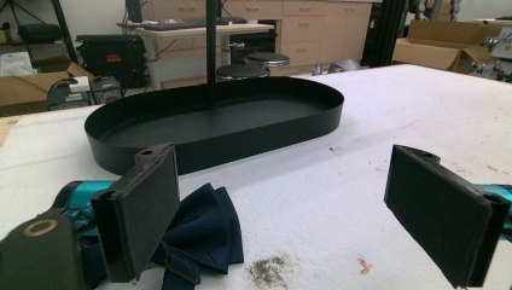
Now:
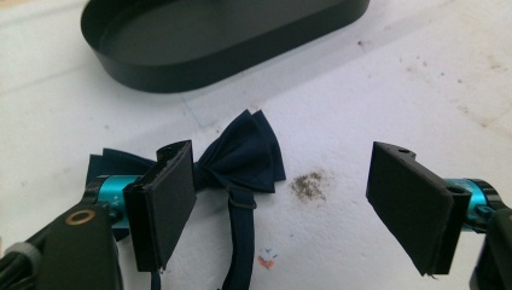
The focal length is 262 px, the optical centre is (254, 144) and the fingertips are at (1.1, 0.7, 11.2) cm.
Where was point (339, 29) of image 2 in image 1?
[313, 139]
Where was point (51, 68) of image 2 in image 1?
[46, 155]
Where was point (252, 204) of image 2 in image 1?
[195, 279]
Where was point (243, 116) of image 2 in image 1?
[204, 188]
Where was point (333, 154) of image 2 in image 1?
[300, 239]
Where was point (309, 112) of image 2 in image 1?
[278, 200]
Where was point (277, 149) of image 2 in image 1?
[236, 227]
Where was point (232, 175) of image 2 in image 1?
[183, 249]
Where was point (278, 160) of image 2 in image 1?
[237, 239]
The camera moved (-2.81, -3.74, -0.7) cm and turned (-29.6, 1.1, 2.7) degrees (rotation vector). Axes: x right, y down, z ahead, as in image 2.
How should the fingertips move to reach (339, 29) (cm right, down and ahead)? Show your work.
Same point in image 1: (313, 139)
Lens distortion: small
With the camera's turn undone = (313, 139) rotated by (29.6, -1.1, -2.7) degrees = (313, -14)
Disparity in y = -14 - 29 = -43 px
Pixels from centre = -14 - 144 = -158 px
Depth = (focal length * move down - pixels from centre * move ahead) / disparity = (262 * (-3.74) - (-158) * (-0.7)) / (-43) = (-979.88 - 110.6) / (-43) = -1090.48 / (-43) = 25.4 cm
Right of the camera = (x - centre x) * depth / focal length = (339 - 254) * 25.4 / 262 = 8.2 cm
Down from the camera = (y - centre y) * depth / focal length = (29 - 144) * 25.4 / 262 = -11.1 cm
From the fingertips = (right, down, depth) - fingertips = (8.2, -11.1, 25.4) - (1.1, 0.7, 11.2) = (7.1, -11.8, 14.2) cm
Is that point where the fingertips would close? no
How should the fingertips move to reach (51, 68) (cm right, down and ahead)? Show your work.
Same point in image 1: (46, 155)
Lens distortion: small
With the camera's turn undone = (46, 155) rotated by (29.6, -1.1, -2.7) degrees = (11, 20)
Disparity in y = 20 - 68 = -48 px
Pixels from centre = 20 - 144 = -124 px
Depth = (focal length * move down - pixels from centre * move ahead) / disparity = (262 * (-3.74) - (-124) * (-0.7)) / (-48) = (-979.88 - 86.8) / (-48) = -1066.68 / (-48) = 22.2 cm
Right of the camera: about -17.4 cm
Down from the camera: about -6.5 cm
From the fingertips = (right, down, depth) - fingertips = (-17.4, -6.5, 22.2) - (1.1, 0.7, 11.2) = (-18.5, -7.2, 11.0) cm
Is that point where the fingertips would close? no
